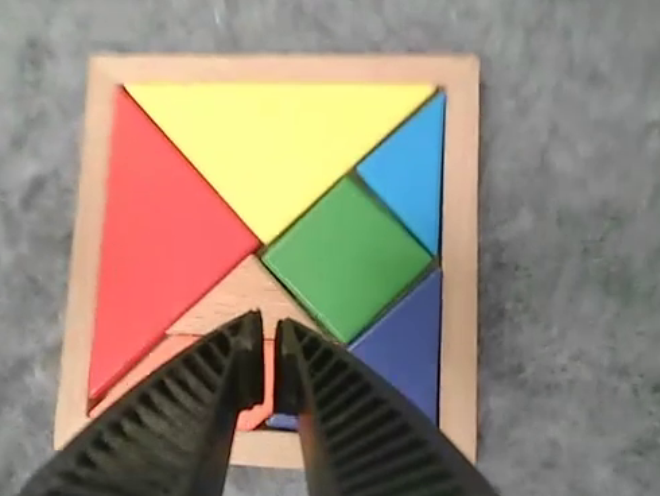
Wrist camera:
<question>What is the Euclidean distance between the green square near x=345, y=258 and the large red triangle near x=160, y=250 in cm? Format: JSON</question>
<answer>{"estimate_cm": 5.9}</answer>
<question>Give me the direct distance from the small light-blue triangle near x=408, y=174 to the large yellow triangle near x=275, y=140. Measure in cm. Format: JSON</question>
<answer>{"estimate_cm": 4.2}</answer>
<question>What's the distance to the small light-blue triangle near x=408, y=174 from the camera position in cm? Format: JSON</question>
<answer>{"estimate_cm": 18.5}</answer>
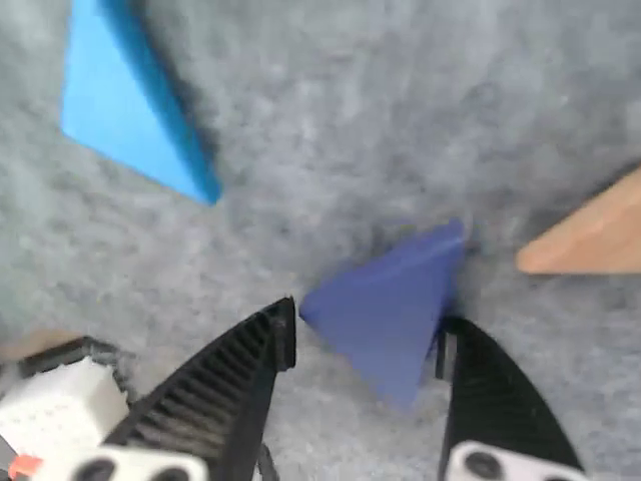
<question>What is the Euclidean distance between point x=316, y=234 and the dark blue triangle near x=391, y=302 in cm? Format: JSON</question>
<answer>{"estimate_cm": 2.5}</answer>
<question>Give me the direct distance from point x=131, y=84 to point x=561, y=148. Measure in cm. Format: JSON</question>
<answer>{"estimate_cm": 8.5}</answer>
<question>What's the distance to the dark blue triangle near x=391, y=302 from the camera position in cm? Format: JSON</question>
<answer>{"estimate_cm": 11.4}</answer>
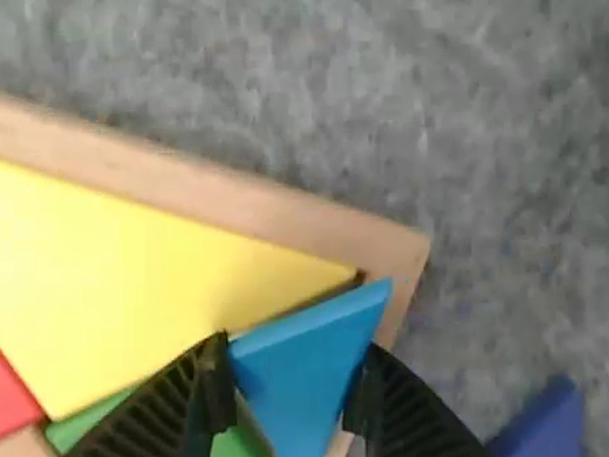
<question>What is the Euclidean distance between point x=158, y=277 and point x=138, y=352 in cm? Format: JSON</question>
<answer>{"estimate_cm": 1.8}</answer>
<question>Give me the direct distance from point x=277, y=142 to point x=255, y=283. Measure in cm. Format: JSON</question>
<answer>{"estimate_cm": 2.9}</answer>
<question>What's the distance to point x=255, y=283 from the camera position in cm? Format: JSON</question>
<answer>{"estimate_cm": 12.5}</answer>
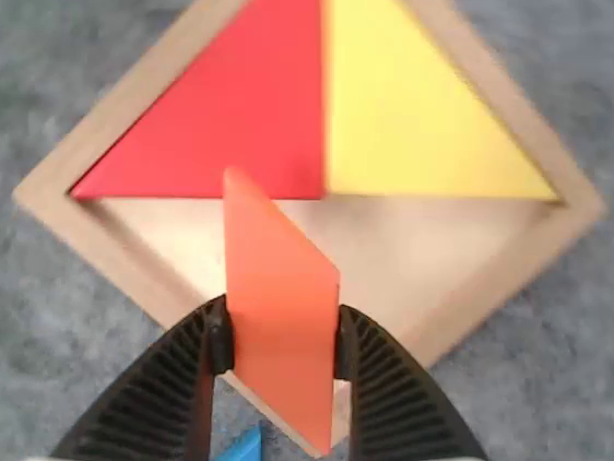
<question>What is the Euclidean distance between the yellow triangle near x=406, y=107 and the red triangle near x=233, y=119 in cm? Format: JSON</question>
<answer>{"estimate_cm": 5.1}</answer>
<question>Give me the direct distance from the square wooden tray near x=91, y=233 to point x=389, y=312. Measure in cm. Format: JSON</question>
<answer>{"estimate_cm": 9.8}</answer>
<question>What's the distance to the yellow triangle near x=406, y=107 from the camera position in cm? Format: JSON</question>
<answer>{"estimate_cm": 14.7}</answer>
